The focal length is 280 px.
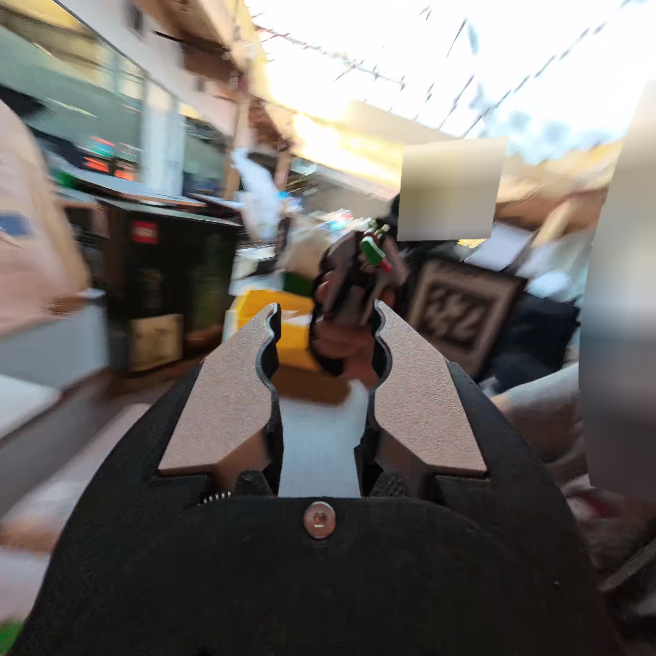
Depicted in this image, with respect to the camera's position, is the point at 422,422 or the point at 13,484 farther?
the point at 13,484

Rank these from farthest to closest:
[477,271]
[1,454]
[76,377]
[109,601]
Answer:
[477,271], [76,377], [1,454], [109,601]

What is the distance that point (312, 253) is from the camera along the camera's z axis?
86.6 centimetres

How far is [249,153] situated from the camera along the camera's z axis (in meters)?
4.12

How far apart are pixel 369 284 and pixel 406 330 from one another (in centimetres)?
14.6

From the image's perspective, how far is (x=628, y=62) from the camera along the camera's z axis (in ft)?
13.61

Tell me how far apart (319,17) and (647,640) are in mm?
7299

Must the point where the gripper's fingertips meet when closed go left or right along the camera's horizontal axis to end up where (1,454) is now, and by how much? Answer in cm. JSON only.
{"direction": "left", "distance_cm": 34.5}

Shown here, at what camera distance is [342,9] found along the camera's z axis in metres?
4.61

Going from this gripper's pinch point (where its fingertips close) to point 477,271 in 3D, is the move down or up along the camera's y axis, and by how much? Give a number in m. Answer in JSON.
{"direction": "up", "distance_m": 0.115}

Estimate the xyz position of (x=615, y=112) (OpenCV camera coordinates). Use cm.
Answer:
(492.6, -368.7, 471.0)

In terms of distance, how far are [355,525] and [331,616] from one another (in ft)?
0.04

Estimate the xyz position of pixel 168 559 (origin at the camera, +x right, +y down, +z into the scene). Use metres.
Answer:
(-0.026, 0.038, 0.045)

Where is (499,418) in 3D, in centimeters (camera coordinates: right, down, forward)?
(4.6, 2.4, 7.3)

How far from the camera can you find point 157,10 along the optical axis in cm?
454.1

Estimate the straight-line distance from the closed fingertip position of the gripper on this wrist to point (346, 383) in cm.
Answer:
47.9

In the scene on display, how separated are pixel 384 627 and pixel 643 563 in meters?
0.38

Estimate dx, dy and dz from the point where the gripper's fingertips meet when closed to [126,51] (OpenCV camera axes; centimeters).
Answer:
(-312.8, -427.7, 412.2)

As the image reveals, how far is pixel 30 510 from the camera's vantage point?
0.806 feet

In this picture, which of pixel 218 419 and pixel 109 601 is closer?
pixel 109 601

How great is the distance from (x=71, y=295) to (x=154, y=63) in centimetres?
695.4

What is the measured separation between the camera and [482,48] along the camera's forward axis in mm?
4633

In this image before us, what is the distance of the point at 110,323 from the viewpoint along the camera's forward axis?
15.11 inches

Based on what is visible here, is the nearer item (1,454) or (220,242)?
(1,454)

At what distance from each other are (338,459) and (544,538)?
39.3 cm

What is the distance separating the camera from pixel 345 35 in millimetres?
4897

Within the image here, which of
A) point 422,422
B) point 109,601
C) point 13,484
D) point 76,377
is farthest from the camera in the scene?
point 76,377
